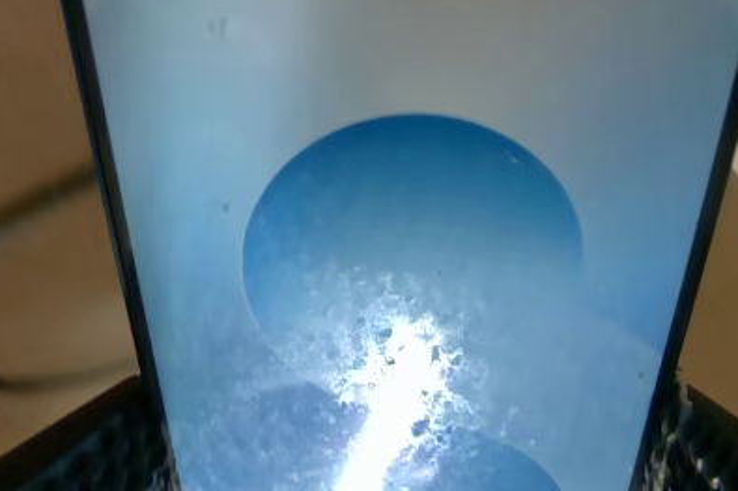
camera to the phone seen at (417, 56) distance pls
6.9 cm.
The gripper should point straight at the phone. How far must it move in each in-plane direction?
0.1 cm to the right, 5.6 cm up.
